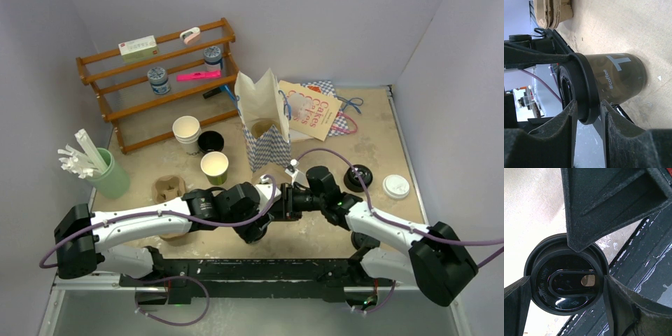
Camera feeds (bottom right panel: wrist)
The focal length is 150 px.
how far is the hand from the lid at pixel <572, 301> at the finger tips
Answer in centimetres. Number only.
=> 2
